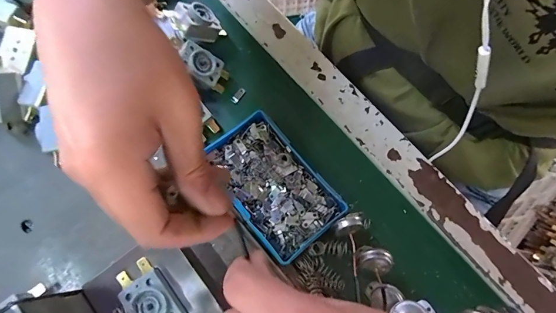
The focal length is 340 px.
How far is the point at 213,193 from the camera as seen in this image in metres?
0.177

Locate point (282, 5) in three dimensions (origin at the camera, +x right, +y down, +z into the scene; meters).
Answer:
(0.018, -0.486, 1.130)

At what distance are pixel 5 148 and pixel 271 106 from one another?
0.218m

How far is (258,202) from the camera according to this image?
0.951 ft

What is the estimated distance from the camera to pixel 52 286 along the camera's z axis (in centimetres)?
25.3

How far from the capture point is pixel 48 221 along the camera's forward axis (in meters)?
0.266

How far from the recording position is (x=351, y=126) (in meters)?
0.316

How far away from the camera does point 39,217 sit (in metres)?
0.267

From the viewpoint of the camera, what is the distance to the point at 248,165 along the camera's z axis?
0.296m

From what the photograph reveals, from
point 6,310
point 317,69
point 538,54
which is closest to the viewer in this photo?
point 6,310

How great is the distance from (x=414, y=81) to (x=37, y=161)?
1.089 ft

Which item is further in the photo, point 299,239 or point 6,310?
point 299,239

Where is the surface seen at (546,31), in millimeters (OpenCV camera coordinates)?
(149, -69, 190)

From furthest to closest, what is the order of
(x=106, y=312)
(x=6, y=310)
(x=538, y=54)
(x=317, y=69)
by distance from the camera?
(x=317, y=69), (x=106, y=312), (x=538, y=54), (x=6, y=310)

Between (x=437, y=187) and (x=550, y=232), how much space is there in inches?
16.62

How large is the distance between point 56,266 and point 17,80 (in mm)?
141

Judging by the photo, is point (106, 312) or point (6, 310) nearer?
point (6, 310)

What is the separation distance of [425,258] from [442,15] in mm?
193

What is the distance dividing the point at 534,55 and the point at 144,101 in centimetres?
21.9

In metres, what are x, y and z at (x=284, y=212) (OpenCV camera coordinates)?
(0.006, 0.047, 0.287)

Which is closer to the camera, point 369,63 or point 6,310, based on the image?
point 6,310

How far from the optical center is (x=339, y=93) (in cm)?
32.6

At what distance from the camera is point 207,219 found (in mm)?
175
